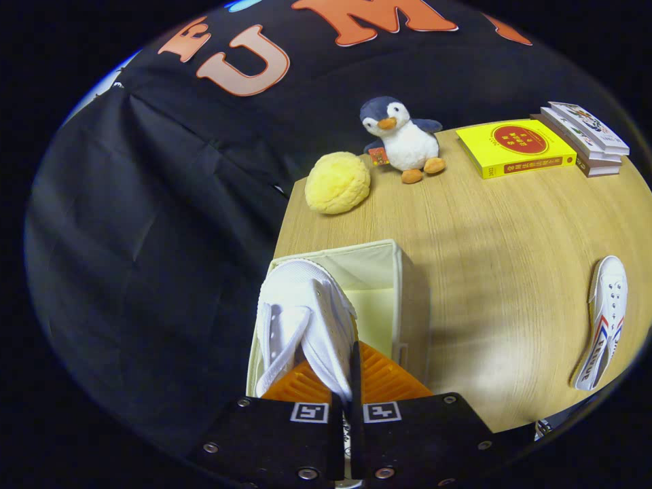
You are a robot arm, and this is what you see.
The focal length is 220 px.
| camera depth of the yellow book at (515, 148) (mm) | 299 |
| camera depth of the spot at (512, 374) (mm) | 172 |
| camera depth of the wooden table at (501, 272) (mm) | 266 |
